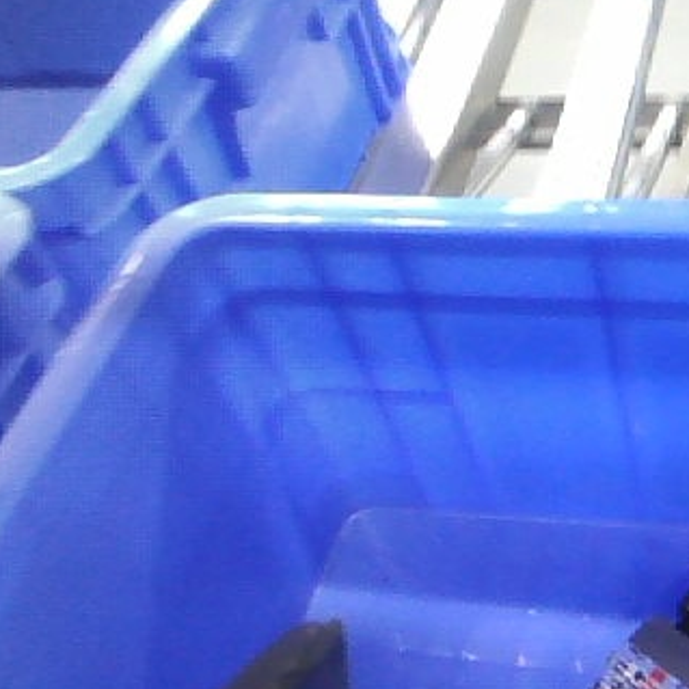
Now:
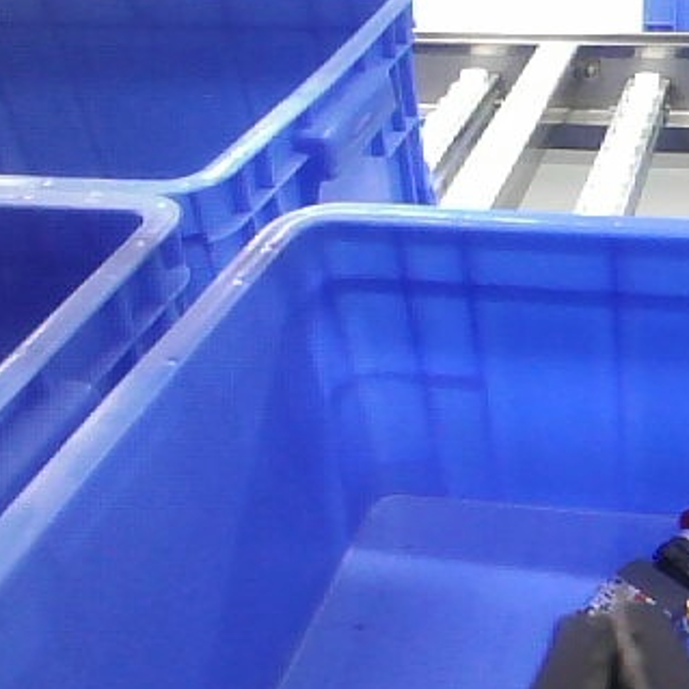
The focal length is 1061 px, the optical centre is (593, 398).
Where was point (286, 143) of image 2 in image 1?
[179, 72]
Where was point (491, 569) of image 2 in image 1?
[484, 609]
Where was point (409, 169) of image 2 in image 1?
[366, 45]
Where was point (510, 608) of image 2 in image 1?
[509, 664]
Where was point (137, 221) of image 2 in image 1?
out of view
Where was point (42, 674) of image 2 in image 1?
out of view
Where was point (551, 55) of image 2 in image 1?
out of view
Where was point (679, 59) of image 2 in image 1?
out of view
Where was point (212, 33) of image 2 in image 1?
out of view
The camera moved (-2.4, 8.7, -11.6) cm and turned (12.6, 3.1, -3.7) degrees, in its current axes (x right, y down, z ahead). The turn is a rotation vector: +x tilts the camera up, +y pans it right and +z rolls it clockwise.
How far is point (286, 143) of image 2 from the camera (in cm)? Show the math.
Same point in image 1: (179, 72)
Lens distortion: small
Without the rotation = (179, 72) rotated by (-12.6, -3.1, 3.7) degrees = (146, 284)
Shift in y = 284 - 143 = 141 px
Pixels from centre = 284 - 398 = -114 px
Depth = (focal length * move down - pixels from centre * move ahead) / shift = (1061 * 8.7 - (-114) * (-11.6)) / 141 = (9230.7 - 1322.4) / 141 = 7908.3 / 141 = 56.1 cm
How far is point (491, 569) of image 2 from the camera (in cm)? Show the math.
Same point in image 1: (484, 609)
Lens distortion: small
Without the rotation = (484, 609) rotated by (-12.6, -3.1, 3.7) degrees = (393, 859)
Shift in y = 859 - 569 = 290 px
Pixels from centre = 859 - 398 = 461 px
Depth = (focal length * move down - pixels from centre * move ahead) / shift = (1061 * 8.7 - 461 * (-11.6)) / 290 = (9230.7 - (-5347.6)) / 290 = 14578.3 / 290 = 50.3 cm
